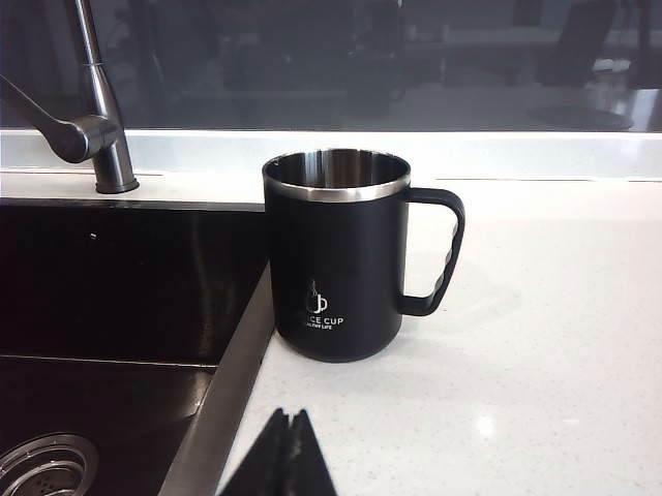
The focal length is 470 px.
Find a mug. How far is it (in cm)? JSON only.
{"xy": [338, 259], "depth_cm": 24.2}
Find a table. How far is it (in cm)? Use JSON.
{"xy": [538, 342], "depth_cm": 29.6}
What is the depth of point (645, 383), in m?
0.262
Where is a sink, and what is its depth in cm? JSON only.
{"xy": [115, 300], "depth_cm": 54.0}
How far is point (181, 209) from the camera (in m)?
0.490
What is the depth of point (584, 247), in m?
0.421
